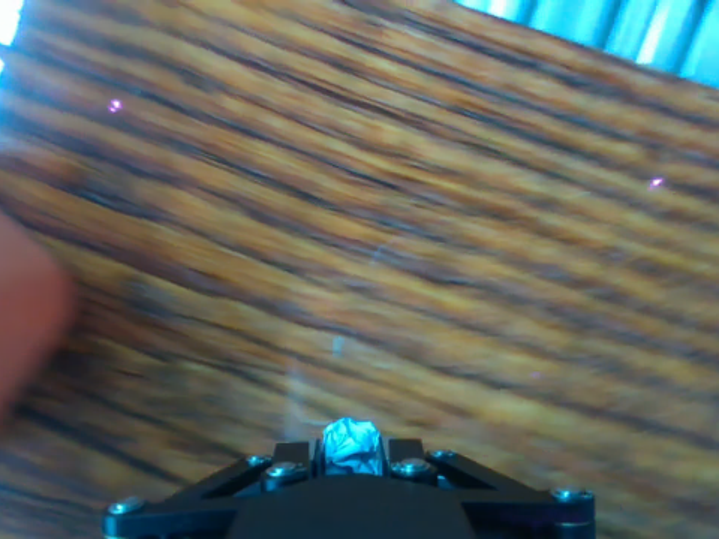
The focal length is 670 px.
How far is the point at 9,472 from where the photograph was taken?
39.3 cm

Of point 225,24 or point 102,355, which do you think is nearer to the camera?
point 225,24

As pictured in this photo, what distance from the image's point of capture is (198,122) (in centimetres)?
36.3

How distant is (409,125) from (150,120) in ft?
0.46

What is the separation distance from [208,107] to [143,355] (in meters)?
0.14

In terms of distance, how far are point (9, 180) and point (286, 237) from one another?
0.513 ft

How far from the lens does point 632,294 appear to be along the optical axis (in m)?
0.36

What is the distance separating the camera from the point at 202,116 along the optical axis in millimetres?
362

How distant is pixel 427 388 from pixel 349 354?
4.6cm

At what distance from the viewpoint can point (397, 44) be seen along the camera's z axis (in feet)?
1.15

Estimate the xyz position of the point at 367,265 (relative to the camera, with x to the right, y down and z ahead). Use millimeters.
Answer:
(4, -2, 365)

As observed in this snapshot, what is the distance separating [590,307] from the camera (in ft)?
1.18

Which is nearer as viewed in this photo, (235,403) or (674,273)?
(674,273)

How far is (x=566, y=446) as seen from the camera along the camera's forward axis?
1.205ft

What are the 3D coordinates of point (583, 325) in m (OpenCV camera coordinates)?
(0.119, 0.030, 0.359)

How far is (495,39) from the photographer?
34.7 cm

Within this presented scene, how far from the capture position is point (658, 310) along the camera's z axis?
0.36m

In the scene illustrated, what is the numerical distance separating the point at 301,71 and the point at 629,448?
266mm

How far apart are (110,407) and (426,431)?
17.8 centimetres

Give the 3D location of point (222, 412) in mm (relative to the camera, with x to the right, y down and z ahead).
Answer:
(-77, 80, 380)
